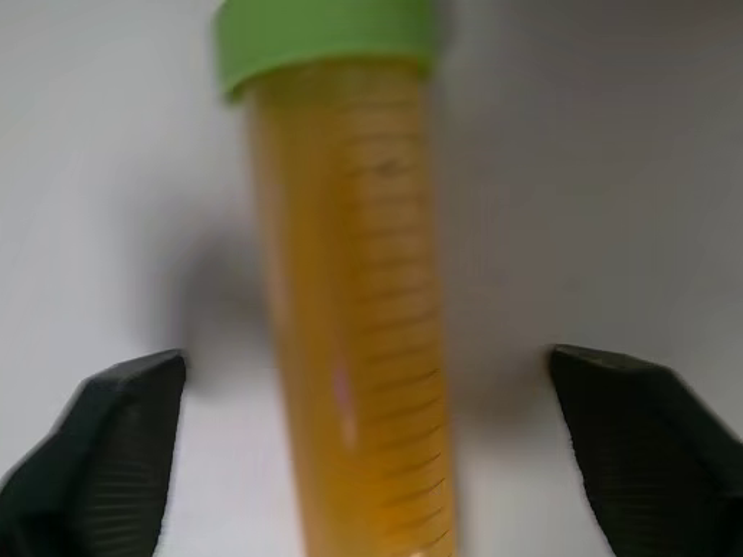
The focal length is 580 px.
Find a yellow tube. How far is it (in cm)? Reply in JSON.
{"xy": [340, 144], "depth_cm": 9.0}
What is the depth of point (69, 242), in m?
0.111
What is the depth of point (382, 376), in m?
0.098
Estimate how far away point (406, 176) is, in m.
0.094
